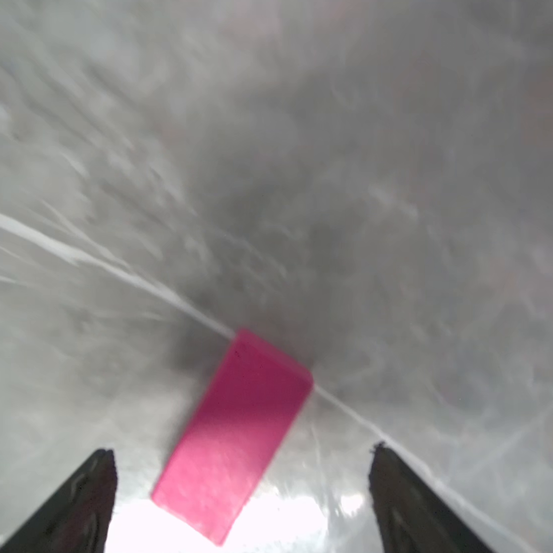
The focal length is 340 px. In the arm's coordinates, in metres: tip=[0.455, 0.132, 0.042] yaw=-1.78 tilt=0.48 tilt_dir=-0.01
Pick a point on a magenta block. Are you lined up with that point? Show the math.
Magenta block: at (259, 389)
Where the gripper would land: (234, 450)
Gap right in the image ≈ 0.007 m
Gap up in the image ≈ 0.018 m
Image right, in the arm's axes = (cos(yaw), sin(yaw)) = (cos(-1.78), sin(-1.78)) = (-0.208, -0.978)
Image up, in the arm's axes = (-sin(yaw), cos(yaw)) = (0.978, -0.208)
Move = gap right · image right + gap up · image up = 0.007 · (-0.208, -0.978) + 0.018 · (0.978, -0.208) = (0.016, -0.011) m
New position = tip + move = (0.455, 0.132) + (0.016, -0.011) = (0.471, 0.121) m
Length of the move = √(0.016² + (-0.011)²) = 0.019 m
Lined up (within 0.02 m)? 0.019 < 0.02, so yes
